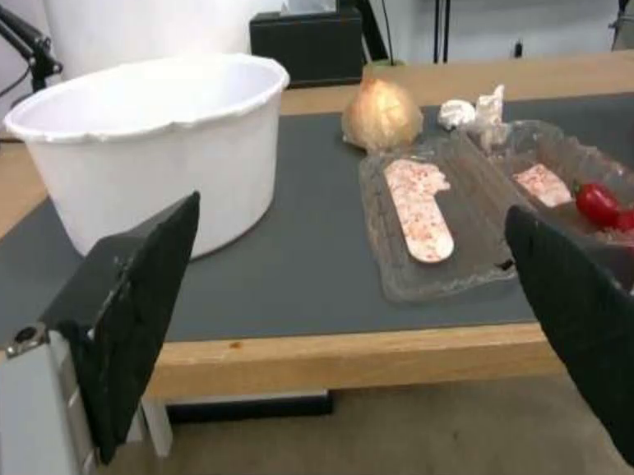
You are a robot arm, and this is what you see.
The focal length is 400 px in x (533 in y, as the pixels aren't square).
distance from camera to pixel (485, 413)	1198 millimeters
depth reading for pixel (94, 364)	76 millimeters
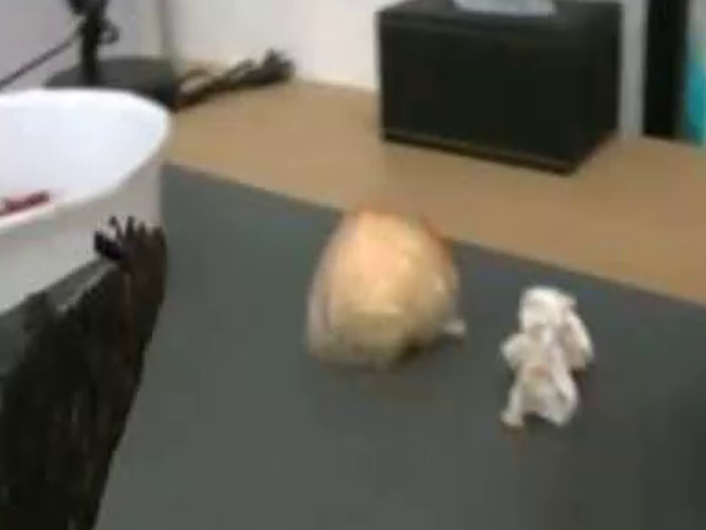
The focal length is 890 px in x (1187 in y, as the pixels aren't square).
distance from camera to pixel (501, 83)	767 millimeters
depth reading for pixel (560, 382)	460 millimeters
